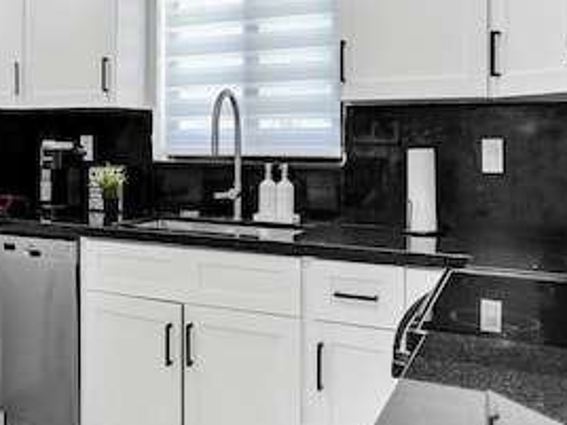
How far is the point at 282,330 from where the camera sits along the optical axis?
2.38m

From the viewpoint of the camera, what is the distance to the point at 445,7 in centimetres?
242

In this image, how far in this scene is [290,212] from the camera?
114 inches

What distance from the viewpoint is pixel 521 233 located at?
8.74ft

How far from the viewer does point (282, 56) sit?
302cm

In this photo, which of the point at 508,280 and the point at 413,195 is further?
the point at 413,195

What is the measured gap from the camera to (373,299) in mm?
2276

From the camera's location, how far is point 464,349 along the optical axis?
1.22 m

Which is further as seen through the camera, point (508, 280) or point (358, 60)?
point (358, 60)

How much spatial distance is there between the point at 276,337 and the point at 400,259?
49cm

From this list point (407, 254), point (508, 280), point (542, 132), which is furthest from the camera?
point (542, 132)

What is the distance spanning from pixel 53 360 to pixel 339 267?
1213 millimetres

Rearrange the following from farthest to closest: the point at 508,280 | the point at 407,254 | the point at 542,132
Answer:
the point at 542,132 → the point at 407,254 → the point at 508,280

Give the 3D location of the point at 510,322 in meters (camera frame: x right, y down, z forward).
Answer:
(0.40, 0.19, 1.42)

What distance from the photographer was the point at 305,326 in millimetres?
2359

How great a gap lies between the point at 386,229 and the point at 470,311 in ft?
4.26

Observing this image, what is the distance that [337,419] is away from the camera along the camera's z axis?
7.71 feet

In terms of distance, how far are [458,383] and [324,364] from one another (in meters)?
1.33

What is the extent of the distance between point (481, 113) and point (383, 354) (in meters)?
0.98

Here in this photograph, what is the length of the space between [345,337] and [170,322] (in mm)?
615

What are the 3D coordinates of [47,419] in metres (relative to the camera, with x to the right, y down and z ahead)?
(-0.94, 0.82, 2.75)

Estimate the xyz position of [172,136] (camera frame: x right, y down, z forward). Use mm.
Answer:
(-511, -350, 3191)

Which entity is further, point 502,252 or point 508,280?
point 502,252
